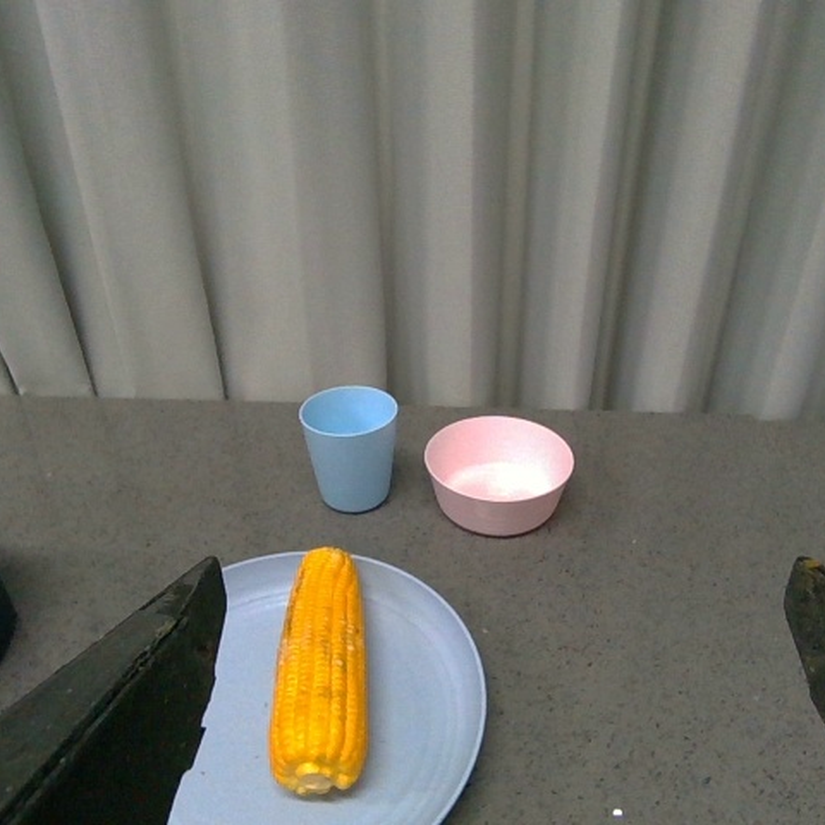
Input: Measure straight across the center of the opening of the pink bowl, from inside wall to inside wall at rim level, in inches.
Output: 4.5 inches
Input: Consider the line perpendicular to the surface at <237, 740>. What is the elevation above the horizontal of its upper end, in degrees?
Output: 88 deg
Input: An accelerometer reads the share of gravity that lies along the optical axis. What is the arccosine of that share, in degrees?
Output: 60 deg
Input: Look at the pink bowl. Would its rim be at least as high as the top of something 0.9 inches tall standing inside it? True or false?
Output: True
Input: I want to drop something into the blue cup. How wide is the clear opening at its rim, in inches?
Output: 3.0 inches
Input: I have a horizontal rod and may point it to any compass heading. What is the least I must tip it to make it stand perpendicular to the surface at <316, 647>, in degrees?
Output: 87 deg
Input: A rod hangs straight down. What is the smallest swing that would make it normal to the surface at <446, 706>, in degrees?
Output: 22 deg
